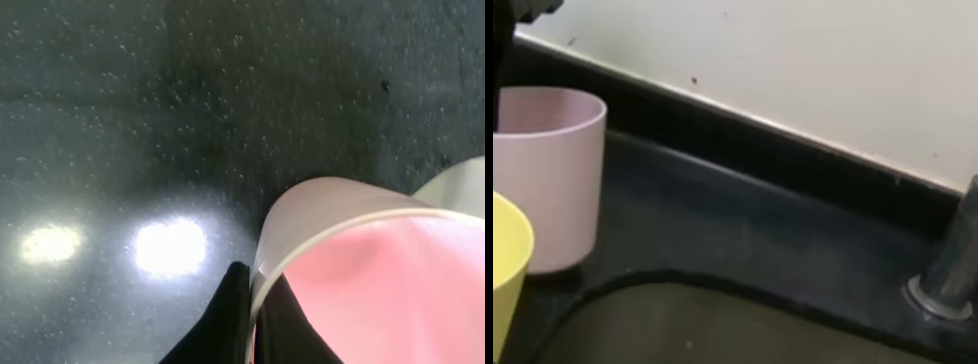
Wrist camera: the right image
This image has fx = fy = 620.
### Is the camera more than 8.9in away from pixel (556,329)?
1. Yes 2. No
1

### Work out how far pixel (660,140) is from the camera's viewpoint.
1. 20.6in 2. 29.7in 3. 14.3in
1

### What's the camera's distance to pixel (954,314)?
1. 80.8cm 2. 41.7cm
2

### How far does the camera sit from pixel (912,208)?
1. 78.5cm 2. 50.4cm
2

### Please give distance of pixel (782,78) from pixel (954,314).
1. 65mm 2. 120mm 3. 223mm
3

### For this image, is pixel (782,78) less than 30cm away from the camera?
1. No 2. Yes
1

